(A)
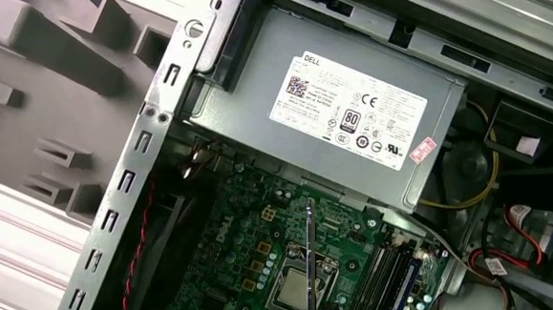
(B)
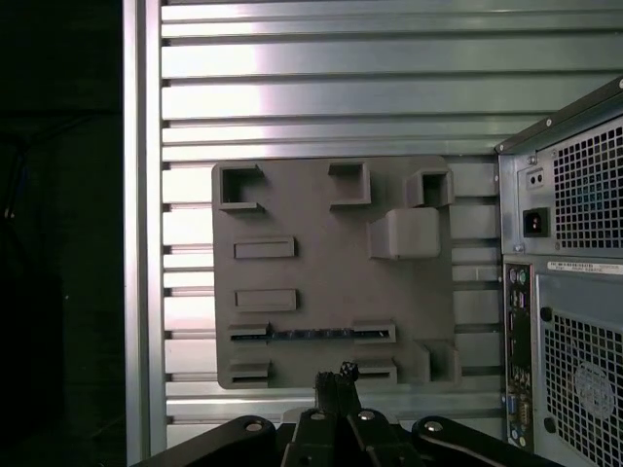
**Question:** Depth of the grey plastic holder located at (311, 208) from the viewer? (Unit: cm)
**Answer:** 35.4

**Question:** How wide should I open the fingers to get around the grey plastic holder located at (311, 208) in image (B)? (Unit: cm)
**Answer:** 21.7

